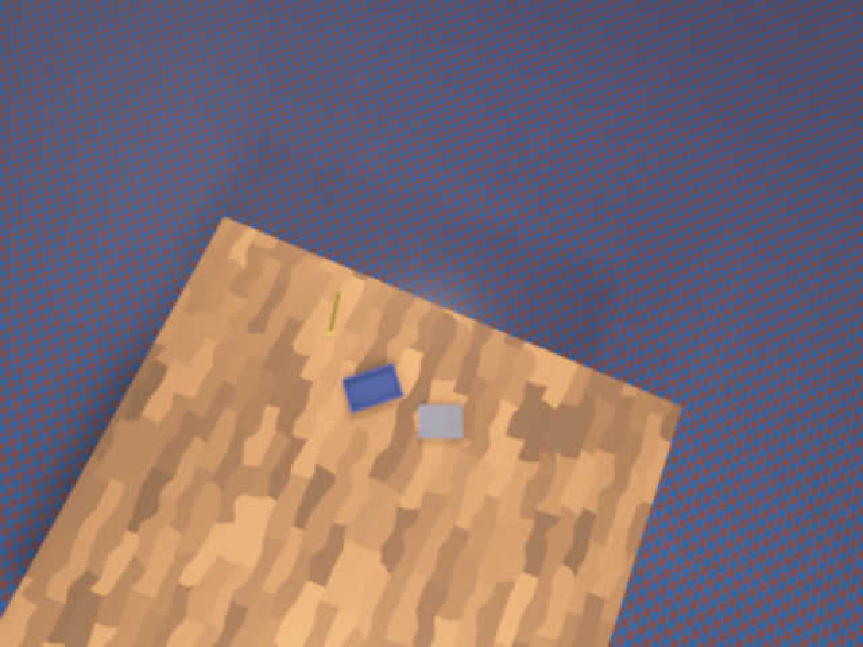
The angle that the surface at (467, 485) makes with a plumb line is 90 degrees.
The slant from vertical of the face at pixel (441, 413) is 90 degrees.
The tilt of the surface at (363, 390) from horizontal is 0 degrees.
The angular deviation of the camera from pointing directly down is 13 degrees.
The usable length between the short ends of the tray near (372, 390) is 10.2 cm.
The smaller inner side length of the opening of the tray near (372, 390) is 6.1 cm.
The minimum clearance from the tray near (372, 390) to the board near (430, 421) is 3.7 cm.
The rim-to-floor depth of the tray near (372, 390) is 1.0 cm.
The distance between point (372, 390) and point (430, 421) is 13.9 cm.
